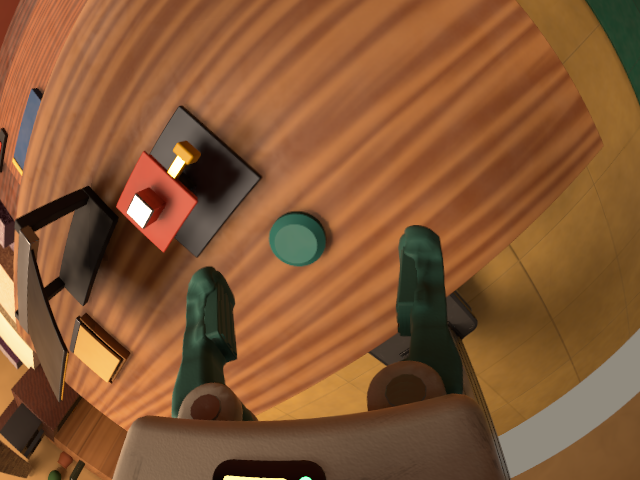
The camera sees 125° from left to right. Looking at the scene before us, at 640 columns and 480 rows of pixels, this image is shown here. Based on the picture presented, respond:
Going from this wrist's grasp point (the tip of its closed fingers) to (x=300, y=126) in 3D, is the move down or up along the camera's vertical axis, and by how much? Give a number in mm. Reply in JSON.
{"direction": "up", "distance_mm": 120}

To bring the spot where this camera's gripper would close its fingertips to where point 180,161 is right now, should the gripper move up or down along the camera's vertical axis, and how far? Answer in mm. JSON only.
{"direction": "up", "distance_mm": 77}

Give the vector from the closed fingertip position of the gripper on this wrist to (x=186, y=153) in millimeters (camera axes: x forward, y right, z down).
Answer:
(90, -103, -81)

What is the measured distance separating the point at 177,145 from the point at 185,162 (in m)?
0.016

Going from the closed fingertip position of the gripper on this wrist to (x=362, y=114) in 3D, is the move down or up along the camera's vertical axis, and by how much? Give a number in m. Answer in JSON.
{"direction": "up", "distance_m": 0.129}

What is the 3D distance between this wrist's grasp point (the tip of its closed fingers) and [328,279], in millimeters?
214

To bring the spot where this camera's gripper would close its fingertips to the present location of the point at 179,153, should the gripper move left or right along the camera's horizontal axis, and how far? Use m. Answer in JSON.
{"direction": "left", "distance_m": 0.110}

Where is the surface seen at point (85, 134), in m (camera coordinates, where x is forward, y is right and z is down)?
(0.281, -0.306, -0.138)

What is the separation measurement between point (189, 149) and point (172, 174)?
0.094 feet

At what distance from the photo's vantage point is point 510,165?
10.22 inches

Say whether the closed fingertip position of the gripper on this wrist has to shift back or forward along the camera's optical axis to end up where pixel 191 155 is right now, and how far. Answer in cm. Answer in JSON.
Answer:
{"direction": "forward", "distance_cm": 9.1}

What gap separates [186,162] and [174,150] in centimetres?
1.5

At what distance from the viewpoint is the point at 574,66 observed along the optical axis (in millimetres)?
746

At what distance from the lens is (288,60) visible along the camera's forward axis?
24.1 cm

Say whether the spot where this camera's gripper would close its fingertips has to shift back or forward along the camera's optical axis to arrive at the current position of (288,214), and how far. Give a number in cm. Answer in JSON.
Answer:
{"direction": "forward", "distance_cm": 17.3}

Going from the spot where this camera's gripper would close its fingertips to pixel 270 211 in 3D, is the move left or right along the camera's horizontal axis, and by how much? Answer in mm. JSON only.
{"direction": "left", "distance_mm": 48}

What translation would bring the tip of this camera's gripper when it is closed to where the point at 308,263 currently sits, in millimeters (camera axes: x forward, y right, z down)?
(189, -8, 13)

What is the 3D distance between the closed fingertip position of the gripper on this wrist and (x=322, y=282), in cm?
21.6

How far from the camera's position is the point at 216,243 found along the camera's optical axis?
1.072 ft

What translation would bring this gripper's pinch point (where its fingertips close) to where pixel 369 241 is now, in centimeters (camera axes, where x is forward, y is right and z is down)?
(18.7, 5.6, -1.0)
